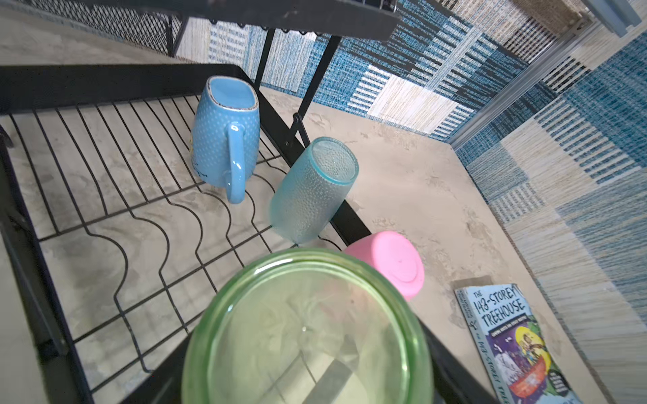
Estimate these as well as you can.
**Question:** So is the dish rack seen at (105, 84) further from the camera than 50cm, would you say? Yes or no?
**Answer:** no

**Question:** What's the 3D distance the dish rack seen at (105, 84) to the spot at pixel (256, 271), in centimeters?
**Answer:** 34.4cm

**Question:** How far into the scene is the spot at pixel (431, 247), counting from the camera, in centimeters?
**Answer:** 42.9cm

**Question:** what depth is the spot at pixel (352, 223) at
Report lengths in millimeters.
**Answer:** 311mm

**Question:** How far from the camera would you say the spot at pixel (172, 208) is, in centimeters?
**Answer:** 25.7cm

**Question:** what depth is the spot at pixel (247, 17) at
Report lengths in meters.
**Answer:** 0.098m

